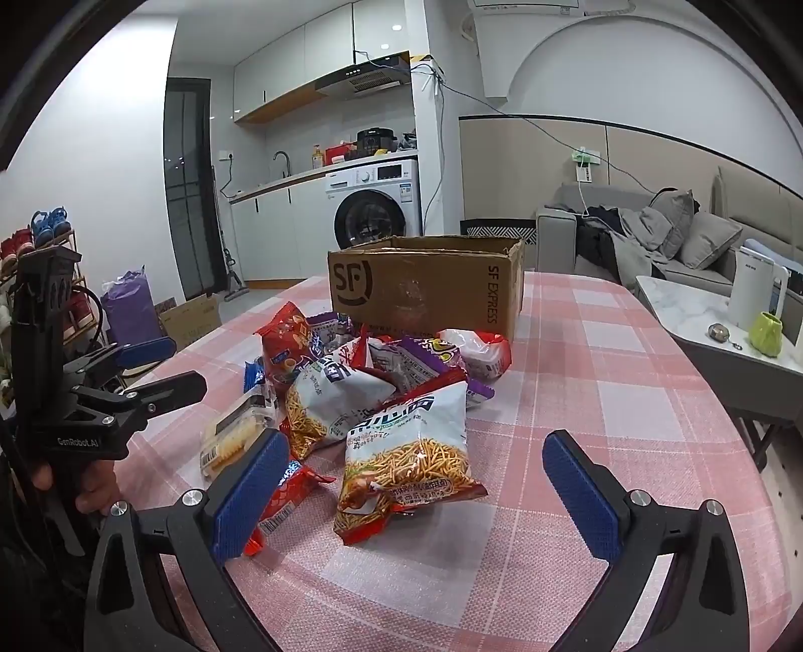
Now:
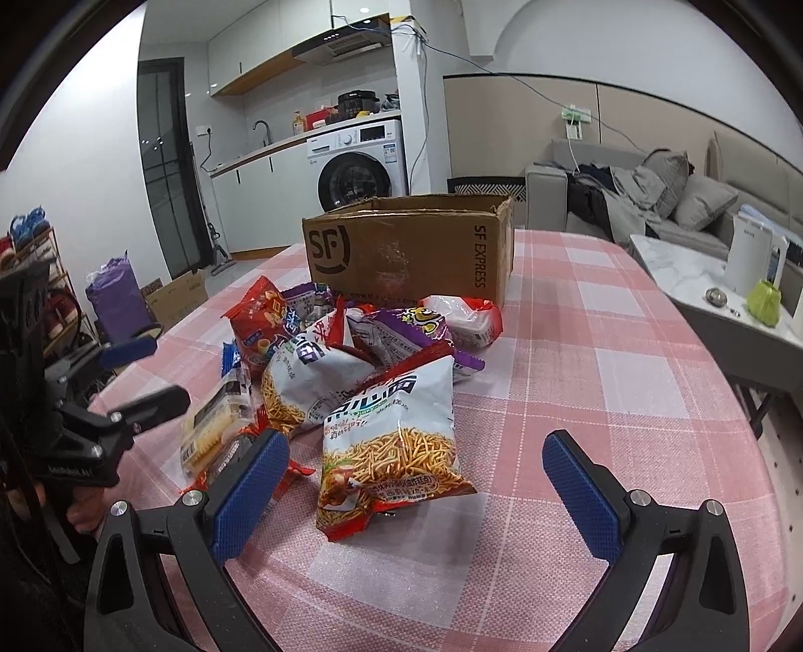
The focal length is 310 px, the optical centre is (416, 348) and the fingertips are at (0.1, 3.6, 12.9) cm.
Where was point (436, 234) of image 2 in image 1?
[453, 272]
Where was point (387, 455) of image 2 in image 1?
[407, 462]
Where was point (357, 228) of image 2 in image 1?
[380, 264]
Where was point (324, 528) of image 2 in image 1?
[341, 531]
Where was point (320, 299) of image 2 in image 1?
[341, 328]
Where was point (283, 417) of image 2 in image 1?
[306, 430]
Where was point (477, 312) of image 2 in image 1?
[489, 345]
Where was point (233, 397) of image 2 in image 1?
[258, 409]
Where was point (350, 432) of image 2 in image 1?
[372, 443]
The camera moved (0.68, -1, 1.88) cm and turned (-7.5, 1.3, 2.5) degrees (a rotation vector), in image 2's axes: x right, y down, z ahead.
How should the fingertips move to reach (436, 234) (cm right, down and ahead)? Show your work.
Same point in image 1: (453, 272)
Lens distortion: small
With the camera's turn undone = (453, 272) rotated by (7.5, -1.3, -2.5) degrees = (443, 226)
Disparity in y = 226 - 234 = -8 px, too small to triangulate
Depth by eye ≈ 22.8 cm
Right of the camera ≈ 1.6 cm
Down from the camera ≈ -8.8 cm
From the fingertips = (right, down, depth) - fingertips = (1.6, -8.8, 22.8) - (0.1, 3.6, 12.9) = (1.5, -12.4, 9.9) cm
Between the fingers? no
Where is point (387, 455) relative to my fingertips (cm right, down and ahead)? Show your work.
Same point in image 1: (407, 462)
Lens distortion: small
With the camera's turn undone = (407, 462) rotated by (7.5, -1.3, -2.5) degrees = (404, 418)
Disparity in y = 418 - 455 = -37 px
Pixels from centre = 418 - 348 = 70 px
Depth = (focal length × move down - pixels from centre × move ahead) / disparity = (310 × (-1) - 70 × 1.88) / (-37) = (-310 - 131.6) / (-37) = -441.6 / (-37) = 11.9 cm
Right of the camera ≈ -1.2 cm
Down from the camera ≈ 4.3 cm
From the fingertips = (right, down, depth) - fingertips = (-1.2, 4.3, 11.9) - (0.1, 3.6, 12.9) = (-1.3, 0.7, -1.0) cm
Between the fingers? yes
